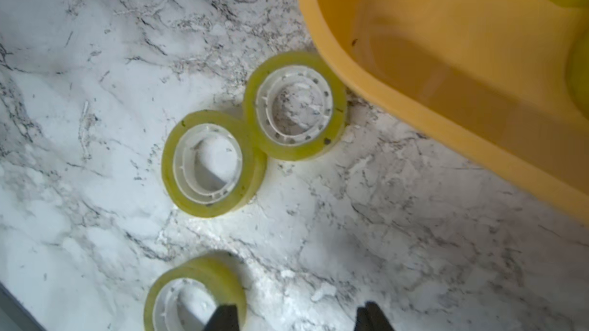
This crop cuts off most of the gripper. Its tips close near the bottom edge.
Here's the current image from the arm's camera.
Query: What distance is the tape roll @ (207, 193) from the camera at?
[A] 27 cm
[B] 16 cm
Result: [B] 16 cm
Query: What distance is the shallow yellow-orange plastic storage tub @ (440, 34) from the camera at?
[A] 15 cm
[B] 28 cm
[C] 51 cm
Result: [A] 15 cm
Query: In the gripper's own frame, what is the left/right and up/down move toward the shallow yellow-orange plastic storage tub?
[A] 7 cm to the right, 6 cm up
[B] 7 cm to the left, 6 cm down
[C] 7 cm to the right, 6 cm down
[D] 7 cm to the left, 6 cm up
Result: [A] 7 cm to the right, 6 cm up
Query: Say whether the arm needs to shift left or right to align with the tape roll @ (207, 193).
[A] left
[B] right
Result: [A] left
